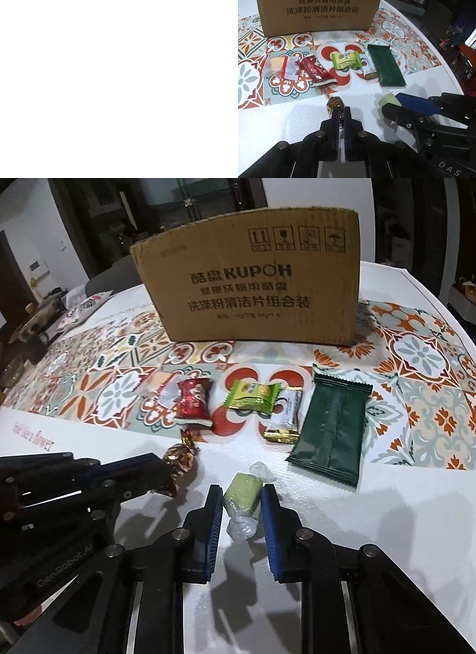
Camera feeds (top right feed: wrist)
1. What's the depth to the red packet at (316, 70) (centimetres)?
That's 16.1 centimetres.
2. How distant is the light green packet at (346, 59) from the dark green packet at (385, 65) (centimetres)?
Roughly 6.8 centimetres in a straight line.
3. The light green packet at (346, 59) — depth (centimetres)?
19.0 centimetres or so.
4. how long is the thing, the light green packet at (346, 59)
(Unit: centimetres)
About 4.7 centimetres, I think.
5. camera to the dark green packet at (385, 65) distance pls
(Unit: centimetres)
20.0 centimetres.
